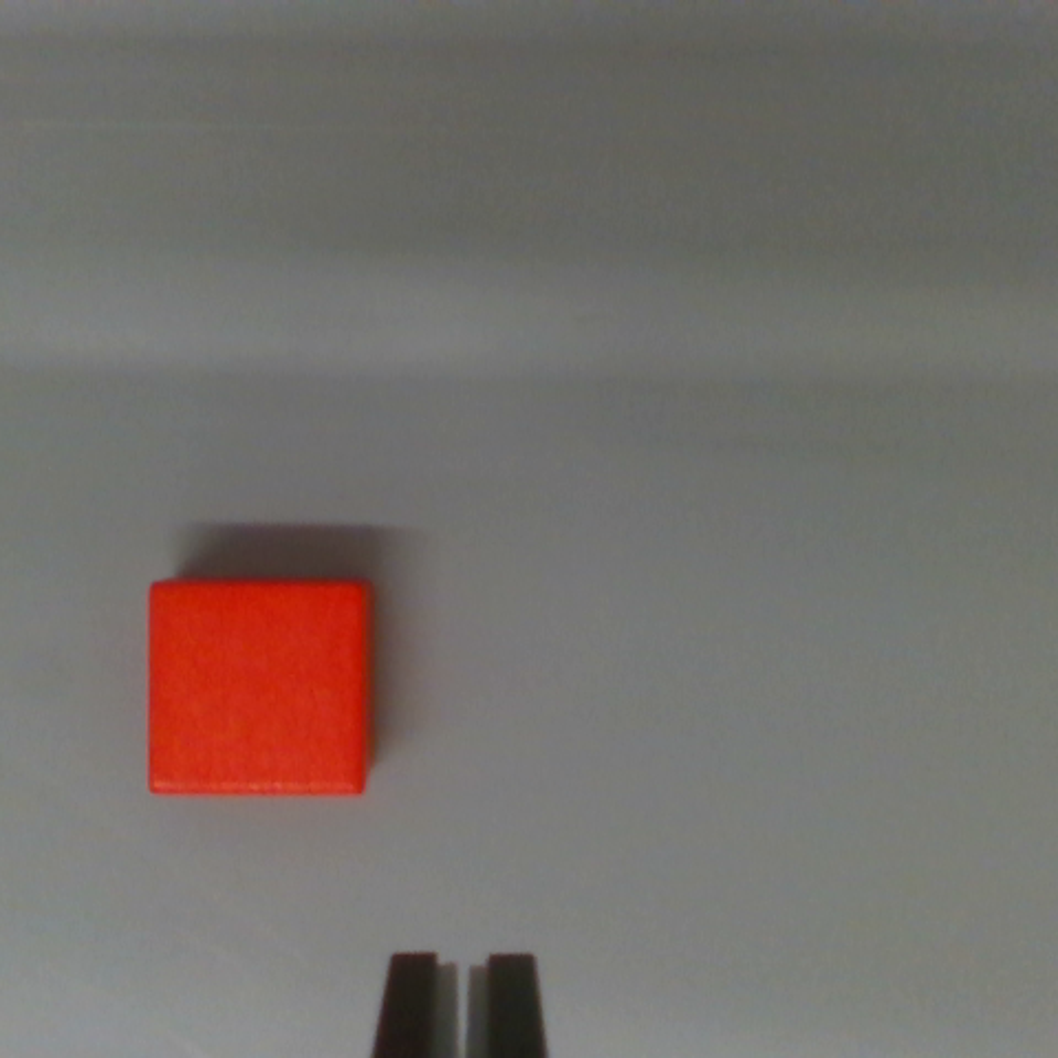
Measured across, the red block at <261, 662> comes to 4.5 cm.
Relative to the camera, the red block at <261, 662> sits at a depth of 28.2 cm.
